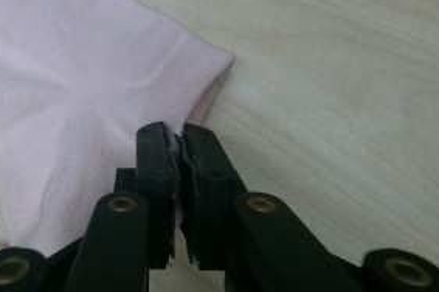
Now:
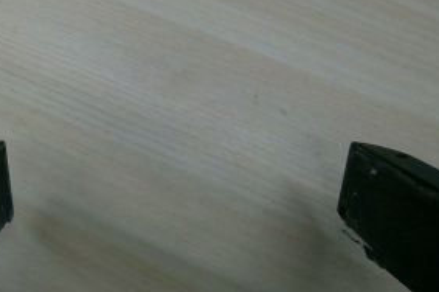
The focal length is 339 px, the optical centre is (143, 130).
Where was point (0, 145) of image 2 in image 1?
on the gripper
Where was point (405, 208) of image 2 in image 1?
on the gripper
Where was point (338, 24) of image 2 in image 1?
out of view
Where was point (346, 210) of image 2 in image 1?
on the gripper
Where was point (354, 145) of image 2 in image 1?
on the gripper
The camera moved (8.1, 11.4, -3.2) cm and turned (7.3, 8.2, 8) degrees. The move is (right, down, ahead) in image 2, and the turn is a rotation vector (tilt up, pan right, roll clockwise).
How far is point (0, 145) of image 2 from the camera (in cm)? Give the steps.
Match in image 1: it moves with the camera, so can't triangulate
Depth ~ 8.1 cm
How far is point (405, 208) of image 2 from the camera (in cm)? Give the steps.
Match in image 1: it moves with the camera, so can't triangulate
Depth ~ 6.6 cm
